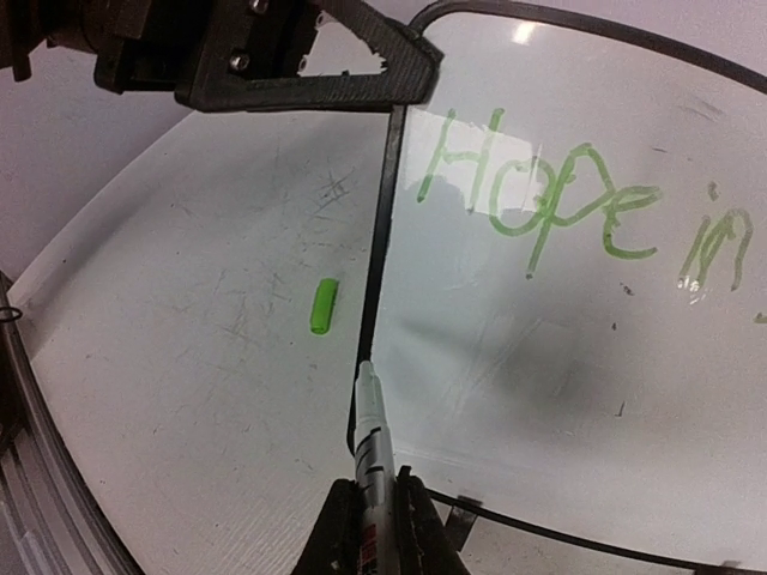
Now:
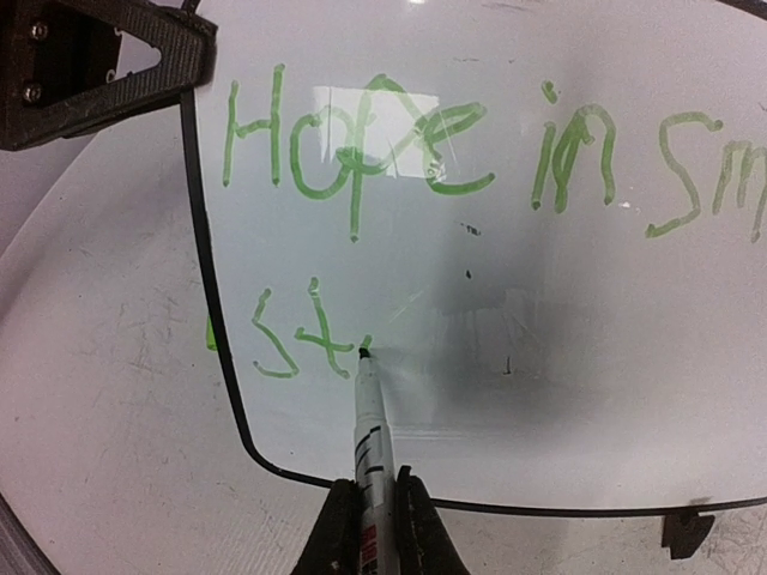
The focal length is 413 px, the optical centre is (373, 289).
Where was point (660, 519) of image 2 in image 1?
[691, 571]
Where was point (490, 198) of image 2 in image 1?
[648, 267]
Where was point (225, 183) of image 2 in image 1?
[419, 199]
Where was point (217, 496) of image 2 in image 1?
[294, 473]
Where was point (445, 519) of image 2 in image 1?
[507, 533]
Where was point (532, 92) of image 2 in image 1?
[700, 188]
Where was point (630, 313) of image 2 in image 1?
[725, 383]
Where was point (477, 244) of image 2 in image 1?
[628, 303]
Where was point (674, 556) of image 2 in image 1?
out of view
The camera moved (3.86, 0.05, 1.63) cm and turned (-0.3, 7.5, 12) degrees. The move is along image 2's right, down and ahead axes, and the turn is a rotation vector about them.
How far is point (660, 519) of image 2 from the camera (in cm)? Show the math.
Same point in image 1: (691, 571)
Lens distortion: too large to triangulate
Estimated depth ≈ 16.3 cm
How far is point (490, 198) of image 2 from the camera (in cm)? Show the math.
Same point in image 1: (648, 267)
Lens distortion: too large to triangulate
Estimated depth ≈ 11.0 cm
